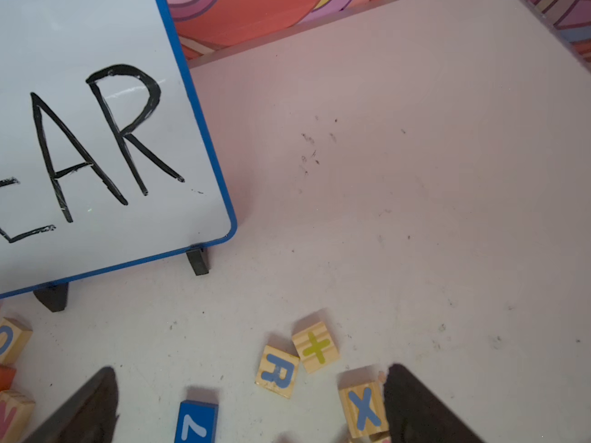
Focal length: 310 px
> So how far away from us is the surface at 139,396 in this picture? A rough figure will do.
about 0.26 metres
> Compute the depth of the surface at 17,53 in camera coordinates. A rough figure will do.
about 0.16 metres
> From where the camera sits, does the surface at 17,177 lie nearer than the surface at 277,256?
yep
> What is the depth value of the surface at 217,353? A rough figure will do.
about 0.27 metres
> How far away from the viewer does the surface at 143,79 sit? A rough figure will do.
about 0.19 metres
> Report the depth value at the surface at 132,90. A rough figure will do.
about 0.19 metres
